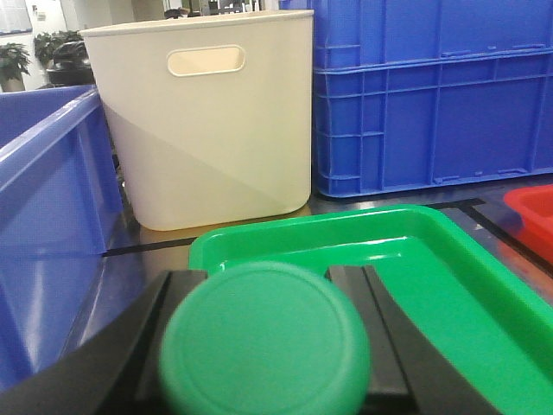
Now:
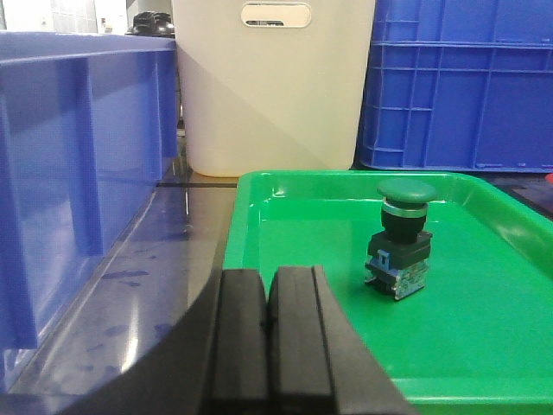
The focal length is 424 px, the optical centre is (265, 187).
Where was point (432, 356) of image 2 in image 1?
out of view
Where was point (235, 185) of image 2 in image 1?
[188, 241]
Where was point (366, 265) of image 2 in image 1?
hidden
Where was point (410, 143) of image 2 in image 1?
[366, 168]
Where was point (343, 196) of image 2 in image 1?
[302, 245]
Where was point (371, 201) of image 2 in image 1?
[331, 247]
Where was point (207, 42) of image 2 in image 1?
[135, 98]
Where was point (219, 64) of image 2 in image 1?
[151, 119]
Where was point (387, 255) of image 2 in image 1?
hidden
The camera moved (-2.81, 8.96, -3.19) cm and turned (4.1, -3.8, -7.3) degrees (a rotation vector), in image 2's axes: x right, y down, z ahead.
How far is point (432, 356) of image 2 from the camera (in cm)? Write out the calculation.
Match in image 1: out of view, so can't triangulate
Depth by eye ≈ 24.0 cm
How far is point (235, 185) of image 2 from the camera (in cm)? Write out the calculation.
Match in image 1: (188, 241)
Lens distortion: small
With the camera's turn undone = (188, 241) rotated by (-4.1, 3.8, 7.3) degrees = (208, 263)
Disparity in y = 263 - 185 = 78 px
Pixels from centre = 263 - 187 = 76 px
Depth = (focal length × move down - pixels from centre × move ahead) / disparity = (424 × 8.96 - 76 × (-3.19)) / 78 = (3799.04 - (-242.44)) / 78 = 4041.48 / 78 = 51.8 cm
